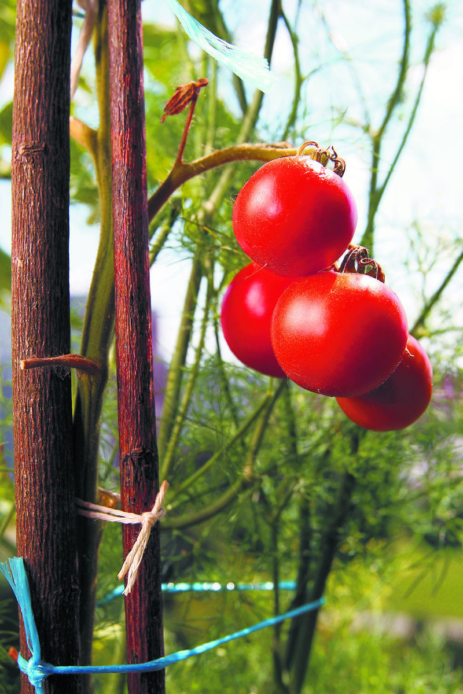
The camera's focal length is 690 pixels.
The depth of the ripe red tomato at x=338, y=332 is 24.0 centimetres.
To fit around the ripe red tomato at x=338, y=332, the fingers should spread 4.7 centimetres.
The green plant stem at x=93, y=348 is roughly 1.0 centimetres across.
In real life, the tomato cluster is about 10.3 centimetres long.
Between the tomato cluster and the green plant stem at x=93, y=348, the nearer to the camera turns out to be the tomato cluster.
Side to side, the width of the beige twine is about 3.3 centimetres.
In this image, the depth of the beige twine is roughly 27.2 centimetres.
